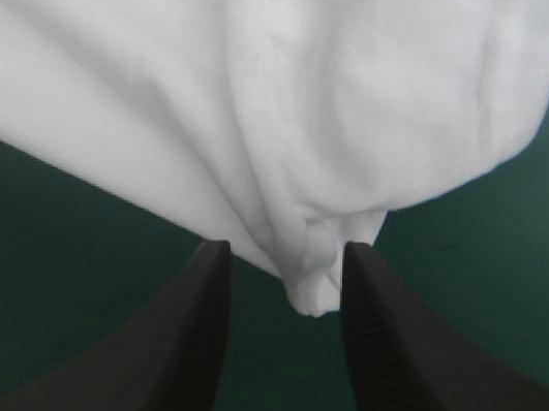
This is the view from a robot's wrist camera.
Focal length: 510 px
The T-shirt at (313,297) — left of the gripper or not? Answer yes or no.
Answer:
No.
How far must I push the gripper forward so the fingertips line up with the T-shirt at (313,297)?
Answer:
47 millimeters ahead.
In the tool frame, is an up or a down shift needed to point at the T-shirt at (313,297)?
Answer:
Move the gripper down.
